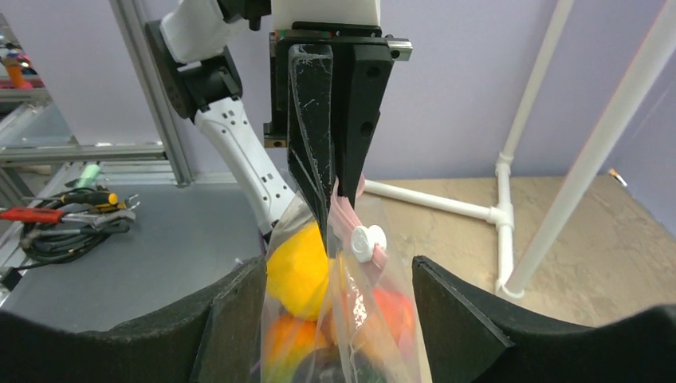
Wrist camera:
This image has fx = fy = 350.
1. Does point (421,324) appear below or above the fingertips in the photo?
below
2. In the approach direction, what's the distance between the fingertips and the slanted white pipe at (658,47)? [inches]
~8.1 inches
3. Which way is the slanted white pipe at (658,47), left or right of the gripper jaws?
right
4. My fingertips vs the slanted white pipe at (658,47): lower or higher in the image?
lower
